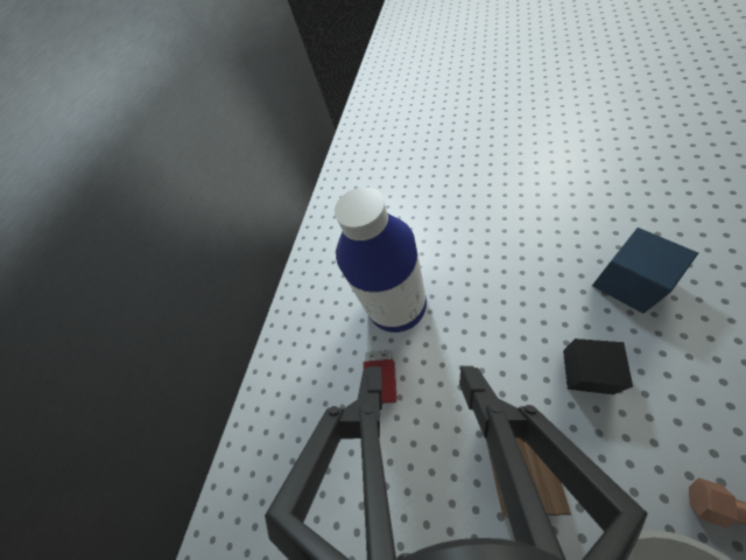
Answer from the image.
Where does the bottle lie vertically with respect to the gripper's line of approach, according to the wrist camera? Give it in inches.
up by 2.1
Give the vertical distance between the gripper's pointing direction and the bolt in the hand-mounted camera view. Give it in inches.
down by 2.7
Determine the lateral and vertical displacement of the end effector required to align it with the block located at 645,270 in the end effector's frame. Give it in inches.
right by 6.5 and up by 1.6
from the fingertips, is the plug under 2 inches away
No
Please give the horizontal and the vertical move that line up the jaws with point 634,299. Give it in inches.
right by 6.8 and up by 0.5
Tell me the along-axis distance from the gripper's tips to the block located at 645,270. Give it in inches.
2.7
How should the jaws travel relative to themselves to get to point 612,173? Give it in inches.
right by 8.3, up by 4.1 and forward by 7.4
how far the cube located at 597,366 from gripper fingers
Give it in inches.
5.1
